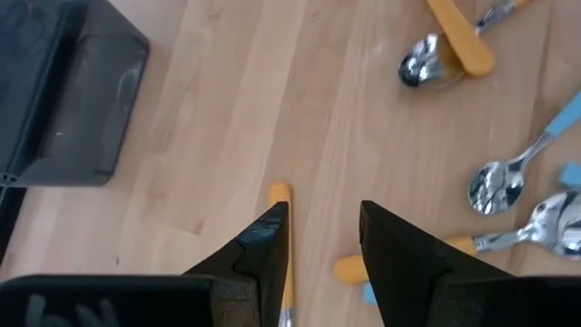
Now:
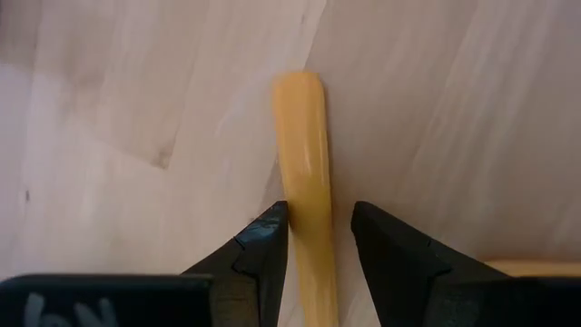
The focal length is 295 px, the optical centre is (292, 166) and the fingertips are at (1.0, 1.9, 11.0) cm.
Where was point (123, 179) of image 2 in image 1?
[175, 244]
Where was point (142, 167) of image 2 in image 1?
[186, 235]
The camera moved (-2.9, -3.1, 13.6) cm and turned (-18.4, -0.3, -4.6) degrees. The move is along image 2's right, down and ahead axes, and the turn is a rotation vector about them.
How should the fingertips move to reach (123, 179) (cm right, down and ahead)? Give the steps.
Same point in image 1: (175, 244)
Lens distortion: small
Corrected for the turn = (175, 244) rotated by (18.4, 0.3, 4.6) degrees = (178, 138)
Parallax in x = 178 - 123 = 55 px
Pixels from centre = 178 - 292 = -114 px
Depth = (focal length · move right - pixels from centre · move ahead) / parallax = (295 · (-2.9) - (-114) · 13.6) / 55 = (-855.5 - (-1550.4)) / 55 = 694.9 / 55 = 12.6 cm
Right of the camera = (x - centre x) · depth / focal length = (123 - 292) · 12.6 / 295 = -7.2 cm
Down from the camera = (y - centre y) · depth / focal length = (179 - 166) · 12.6 / 295 = 0.6 cm
Offset = (right, down, depth) - fingertips = (-7.2, 0.6, 12.6) - (1.0, 1.9, 11.0) = (-8.2, -1.3, 1.6) cm
Would closing now pinch that exact spot? no
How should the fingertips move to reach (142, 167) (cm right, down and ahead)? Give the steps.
Same point in image 1: (186, 235)
Lens distortion: small
Corrected for the turn = (186, 235) rotated by (18.4, 0.3, 4.6) degrees = (188, 131)
Parallax in x = 188 - 142 = 46 px
Pixels from centre = 188 - 292 = -104 px
Depth = (focal length · move right - pixels from centre · move ahead) / parallax = (295 · (-2.9) - (-104) · 13.6) / 46 = (-855.5 - (-1414.4)) / 46 = 558.9 / 46 = 12.2 cm
Right of the camera = (x - centre x) · depth / focal length = (142 - 292) · 12.2 / 295 = -6.2 cm
Down from the camera = (y - centre y) · depth / focal length = (167 - 166) · 12.2 / 295 = 0.0 cm
Offset = (right, down, depth) - fingertips = (-6.2, 0.0, 12.2) - (1.0, 1.9, 11.0) = (-7.2, -1.9, 1.2) cm
Would closing now pinch that exact spot? no
